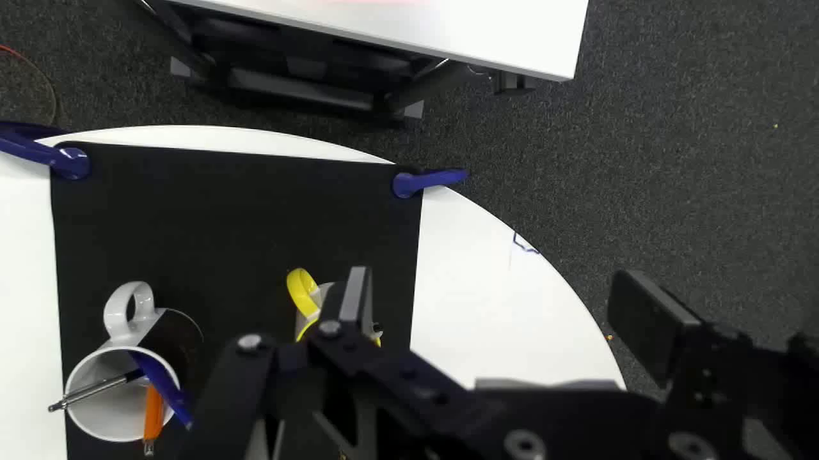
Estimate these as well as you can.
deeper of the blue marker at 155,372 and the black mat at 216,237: The black mat.
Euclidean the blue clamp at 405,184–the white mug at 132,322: 304 mm.
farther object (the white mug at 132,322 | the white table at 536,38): The white table.
